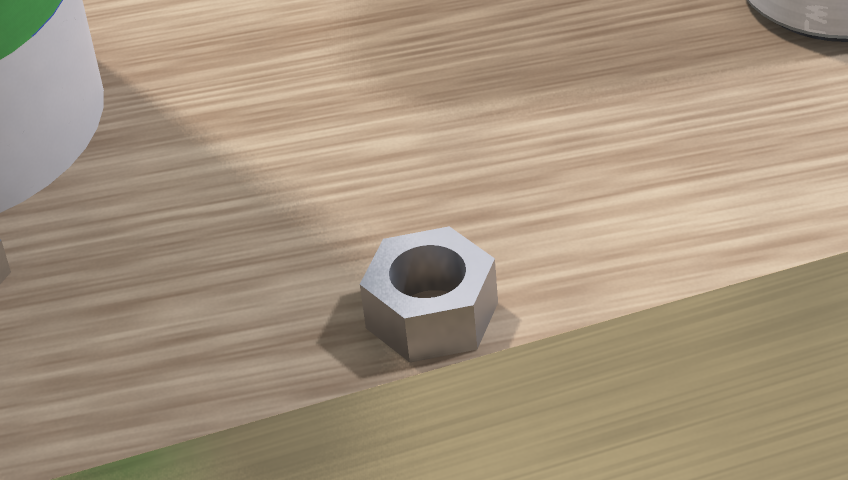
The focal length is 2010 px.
Q: camera to the nut seen at <423, 272> distance pls
Roughly is fine. Write numbers in words.
A: Seventeen inches.
Q: Which one is farther, camera-wise: the spot at pixel <448, 393> or the spot at pixel <85, 105>?
A: The spot at pixel <85, 105>.
Q: i need the depth for the spot at pixel <363, 224>
Roughly is fine. Write numbers in words.
A: Eighteen inches.
Q: Could you check which is nearer to the camera, the spot at pixel <392, 30> or the spot at pixel <794, 324>?
A: The spot at pixel <794, 324>.
Q: How much farther into the scene does the spot at pixel <826, 21> lie than the spot at pixel <826, 261>? Roughly is fine. Write numbers in words.
A: Three inches.
